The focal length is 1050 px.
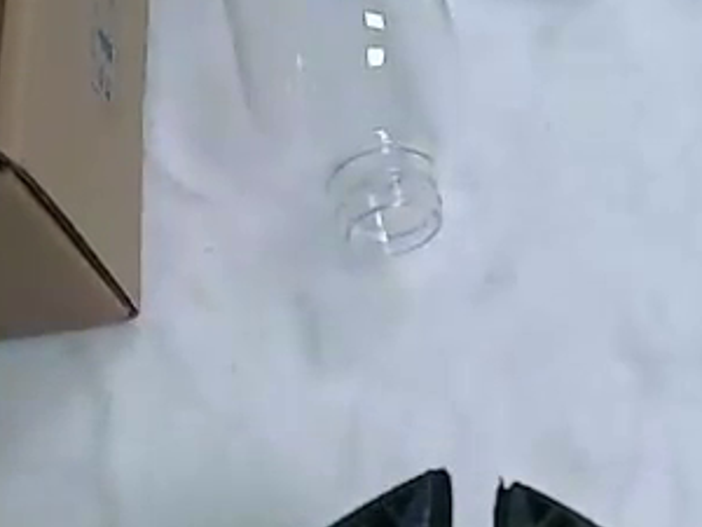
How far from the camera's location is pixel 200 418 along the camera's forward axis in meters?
0.233

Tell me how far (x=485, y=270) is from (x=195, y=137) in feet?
0.263

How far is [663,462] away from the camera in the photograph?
0.712ft

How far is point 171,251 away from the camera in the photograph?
0.837ft

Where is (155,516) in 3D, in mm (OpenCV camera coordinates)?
(-40, 52, 222)

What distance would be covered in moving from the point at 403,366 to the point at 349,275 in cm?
2.7

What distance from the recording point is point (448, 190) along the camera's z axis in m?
0.258

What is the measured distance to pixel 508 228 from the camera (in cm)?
25.1

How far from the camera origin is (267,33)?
0.285 metres

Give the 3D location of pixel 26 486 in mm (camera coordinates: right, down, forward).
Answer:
(-65, 46, 226)

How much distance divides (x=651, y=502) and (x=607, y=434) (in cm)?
1.8

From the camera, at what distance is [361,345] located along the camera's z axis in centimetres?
24.0

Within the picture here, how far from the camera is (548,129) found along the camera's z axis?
264 mm

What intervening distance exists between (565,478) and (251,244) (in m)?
0.092

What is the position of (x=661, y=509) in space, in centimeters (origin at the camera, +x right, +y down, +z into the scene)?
(6.4, 5.1, 21.2)

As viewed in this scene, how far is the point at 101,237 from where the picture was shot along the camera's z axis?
8.76 inches

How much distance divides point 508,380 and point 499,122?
7.0 centimetres

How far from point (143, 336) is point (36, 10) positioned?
7.4 cm
